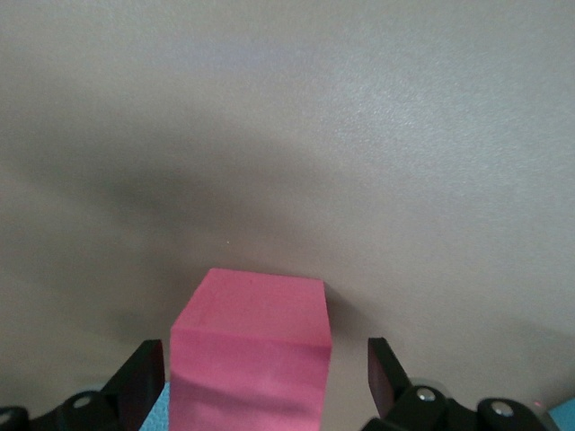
Operator: between the red-pink block at (x=252, y=355) and the surface at (x=181, y=40) which is further from camera
Robot: The surface at (x=181, y=40).
Operator: Depth to the surface at (x=97, y=189), please.
Robot: About 7 in.
Operator: Find the distance between the surface at (x=524, y=273) and the camera.
Robot: About 7 in.
Operator: What's the z-distance of the surface at (x=178, y=80) from the camera?
Robot: About 6 in.
Operator: Between the surface at (x=291, y=19) and the surface at (x=7, y=224), which is at greater depth?
Robot: The surface at (x=7, y=224).
